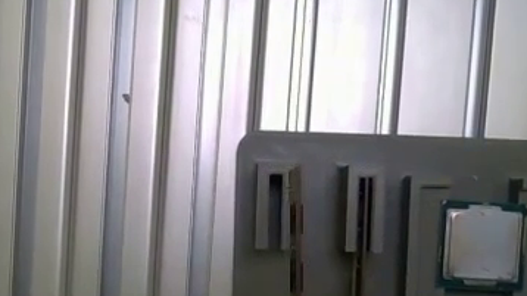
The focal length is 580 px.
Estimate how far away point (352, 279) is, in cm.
25.2
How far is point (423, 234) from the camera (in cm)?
24.5
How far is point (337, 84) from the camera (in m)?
0.256
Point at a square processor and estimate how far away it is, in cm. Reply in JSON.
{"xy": [482, 233], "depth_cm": 24.1}
